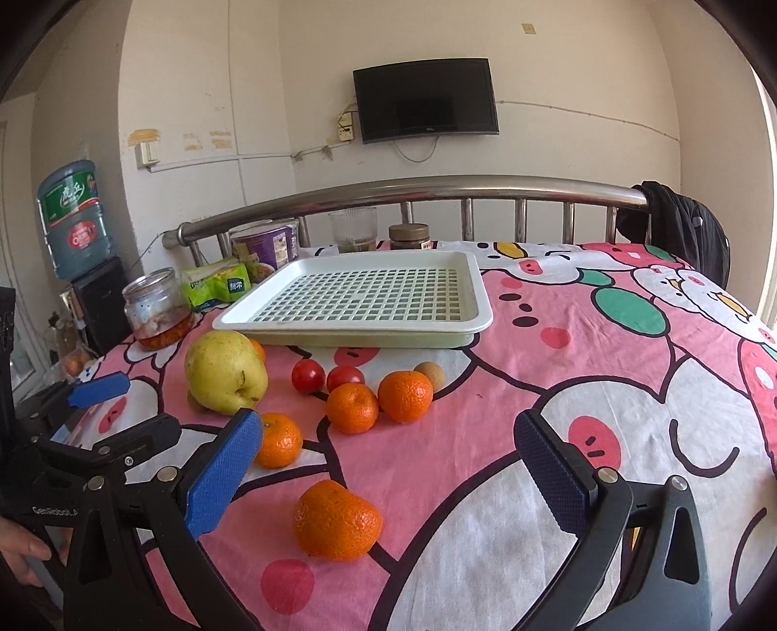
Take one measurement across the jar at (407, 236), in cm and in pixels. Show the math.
True size ≈ 6.7 cm
Opposite edges: (389, 236), (429, 236)
Apparent size = 429 - 389 = 40 px
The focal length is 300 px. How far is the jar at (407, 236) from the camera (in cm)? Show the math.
Depth = focal length · true size / apparent size = 300 · 6.7 / 40 = 50.2 cm
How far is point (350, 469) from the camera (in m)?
0.179
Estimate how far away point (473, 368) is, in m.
0.257
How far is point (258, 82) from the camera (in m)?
1.122
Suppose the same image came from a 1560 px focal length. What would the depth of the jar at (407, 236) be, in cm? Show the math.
Depth = focal length · true size / apparent size = 1560 · 6.7 / 40 = 261.3 cm
